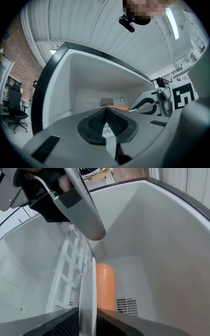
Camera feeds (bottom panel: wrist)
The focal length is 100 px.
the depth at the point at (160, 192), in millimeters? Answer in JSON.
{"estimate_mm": 136}
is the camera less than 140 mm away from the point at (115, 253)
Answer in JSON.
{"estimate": false}
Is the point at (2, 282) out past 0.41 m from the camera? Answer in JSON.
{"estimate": false}
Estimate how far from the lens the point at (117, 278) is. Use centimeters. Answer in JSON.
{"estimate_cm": 27.1}
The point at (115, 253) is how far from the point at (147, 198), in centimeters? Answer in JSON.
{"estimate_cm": 17.0}
